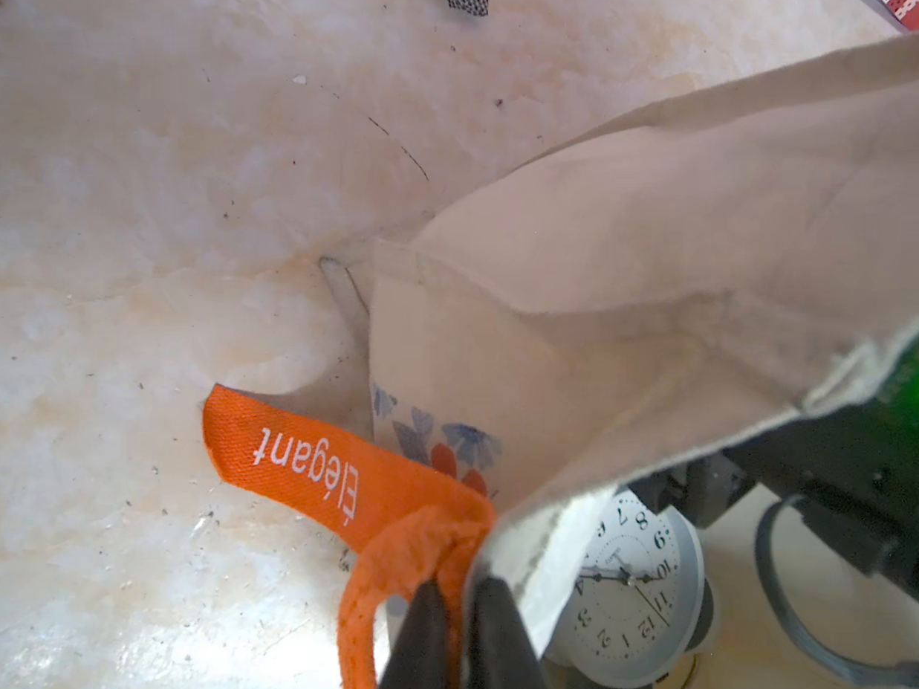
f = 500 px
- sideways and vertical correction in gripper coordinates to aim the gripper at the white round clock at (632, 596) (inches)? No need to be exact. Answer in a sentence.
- Shift 4 inches right and 7 inches down.
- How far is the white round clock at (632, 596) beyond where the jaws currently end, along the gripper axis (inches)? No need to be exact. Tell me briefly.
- Something like 5 inches.
